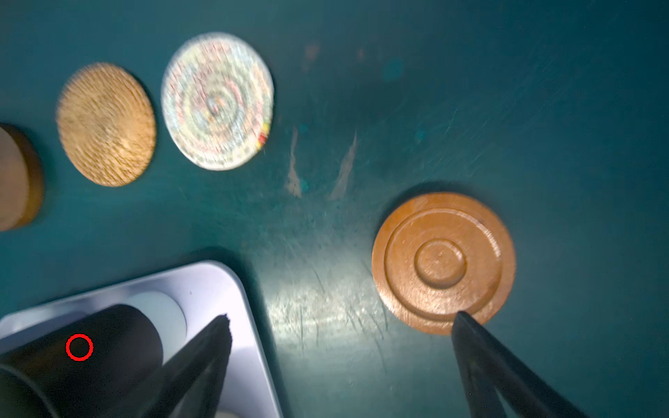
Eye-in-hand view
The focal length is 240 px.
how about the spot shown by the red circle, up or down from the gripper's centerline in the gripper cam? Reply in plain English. Move the hand down.
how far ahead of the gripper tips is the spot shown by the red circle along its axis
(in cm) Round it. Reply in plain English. The spot shown by the red circle is 4 cm ahead.
